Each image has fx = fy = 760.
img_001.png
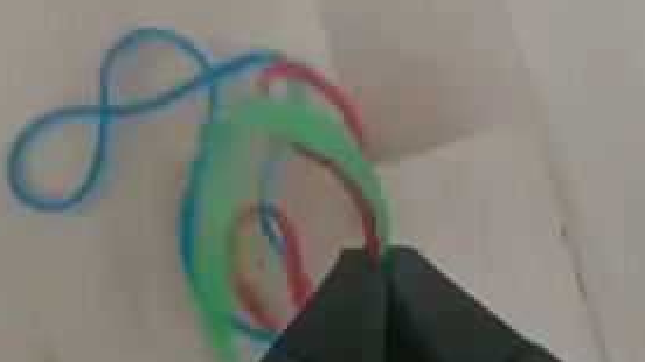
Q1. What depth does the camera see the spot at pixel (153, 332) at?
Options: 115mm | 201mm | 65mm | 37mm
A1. 201mm

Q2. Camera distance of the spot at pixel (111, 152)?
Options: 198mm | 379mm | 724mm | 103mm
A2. 198mm

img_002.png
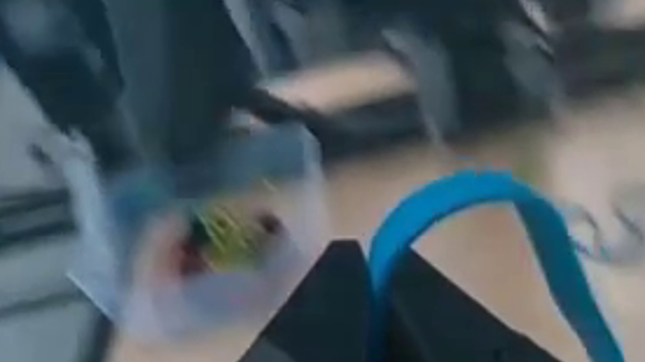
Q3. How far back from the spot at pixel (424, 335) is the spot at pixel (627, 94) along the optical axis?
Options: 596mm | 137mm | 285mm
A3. 596mm

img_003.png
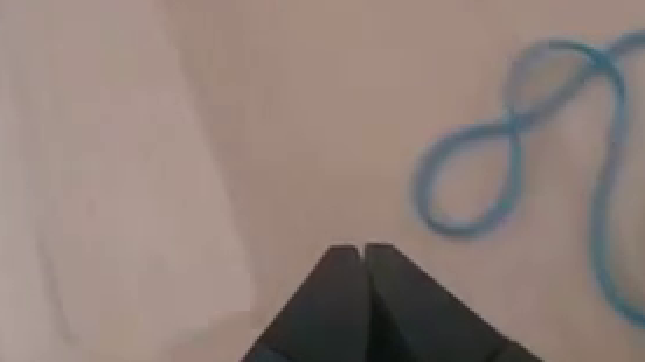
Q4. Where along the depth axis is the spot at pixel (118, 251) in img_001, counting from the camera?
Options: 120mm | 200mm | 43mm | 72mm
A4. 200mm

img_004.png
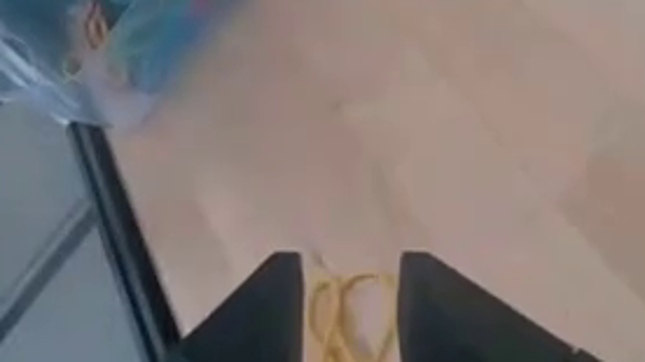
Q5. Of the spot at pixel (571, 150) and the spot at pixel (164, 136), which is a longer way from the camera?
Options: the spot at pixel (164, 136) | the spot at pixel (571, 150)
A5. the spot at pixel (164, 136)

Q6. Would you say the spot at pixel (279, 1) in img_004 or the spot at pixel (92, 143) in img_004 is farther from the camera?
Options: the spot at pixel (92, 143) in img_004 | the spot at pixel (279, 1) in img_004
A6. the spot at pixel (92, 143) in img_004

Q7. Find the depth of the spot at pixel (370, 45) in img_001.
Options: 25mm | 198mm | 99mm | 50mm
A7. 198mm

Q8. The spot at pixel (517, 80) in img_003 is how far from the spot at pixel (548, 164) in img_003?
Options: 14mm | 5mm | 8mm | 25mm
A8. 25mm

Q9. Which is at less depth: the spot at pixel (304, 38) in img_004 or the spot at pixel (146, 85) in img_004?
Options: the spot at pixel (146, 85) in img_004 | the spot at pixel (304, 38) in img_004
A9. the spot at pixel (304, 38) in img_004

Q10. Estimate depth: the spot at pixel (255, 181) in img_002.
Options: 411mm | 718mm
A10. 718mm

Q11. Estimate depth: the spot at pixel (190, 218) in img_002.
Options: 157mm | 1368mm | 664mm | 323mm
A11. 664mm

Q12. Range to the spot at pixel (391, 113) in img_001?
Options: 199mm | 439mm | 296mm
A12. 199mm

